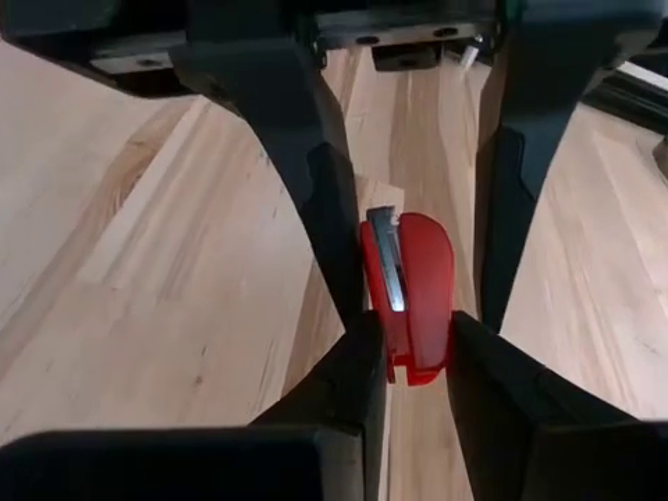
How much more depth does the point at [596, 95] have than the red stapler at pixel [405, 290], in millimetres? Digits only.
324
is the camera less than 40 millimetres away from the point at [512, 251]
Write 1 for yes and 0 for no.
0
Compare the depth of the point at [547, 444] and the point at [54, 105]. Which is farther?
point at [54, 105]
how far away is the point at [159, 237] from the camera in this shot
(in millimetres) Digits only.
205
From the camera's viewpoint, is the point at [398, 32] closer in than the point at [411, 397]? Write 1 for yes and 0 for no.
1
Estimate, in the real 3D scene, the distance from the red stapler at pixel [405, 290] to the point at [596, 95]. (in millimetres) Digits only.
439
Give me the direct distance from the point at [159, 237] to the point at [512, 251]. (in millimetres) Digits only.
155
